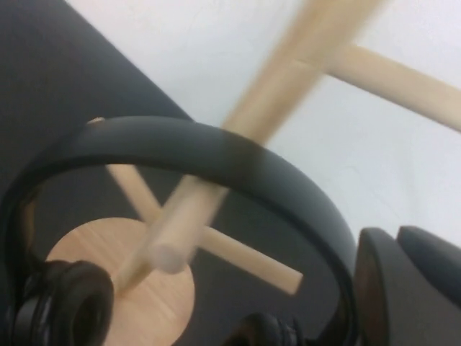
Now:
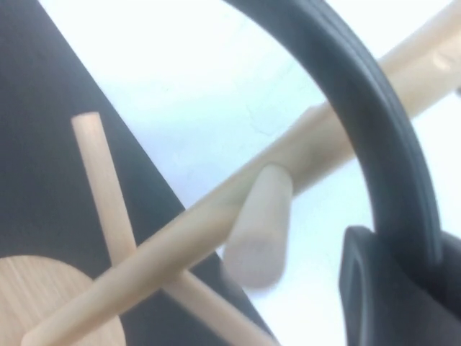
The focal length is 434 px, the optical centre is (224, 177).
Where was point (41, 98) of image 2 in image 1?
[85, 116]
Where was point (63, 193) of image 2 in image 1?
[116, 195]
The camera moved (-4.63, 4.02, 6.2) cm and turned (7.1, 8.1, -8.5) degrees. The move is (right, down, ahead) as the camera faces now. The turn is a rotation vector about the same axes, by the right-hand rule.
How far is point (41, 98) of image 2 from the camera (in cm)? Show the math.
In image 1: (85, 116)
Lens distortion: small
Corrected for the turn = (85, 116) rotated by (-7.1, -8.1, 8.5) degrees = (23, 143)
Parallax in y = 143 − 98 = 45 px
Pixels from centre = 143 − 177 = -34 px
Depth = (focal length × move down − pixels from centre × move ahead) ÷ parallax = (434 × 4.02 − (-34) × 6.2) ÷ 45 = (1744.68 − (-210.8)) ÷ 45 = 1955.48 ÷ 45 = 43.5 cm
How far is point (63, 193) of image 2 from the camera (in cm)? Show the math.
In image 1: (116, 195)
Lens distortion: small
Corrected for the turn = (116, 195) rotated by (-7.1, -8.1, 8.5) degrees = (41, 230)
Parallax in y = 230 − 193 = 37 px
Pixels from centre = 230 − 177 = 53 px
Depth = (focal length × move down − pixels from centre × move ahead) ÷ parallax = (434 × 4.02 − 53 × 6.2) ÷ 37 = (1744.68 − 328.6) ÷ 37 = 1416.08 ÷ 37 = 38.3 cm
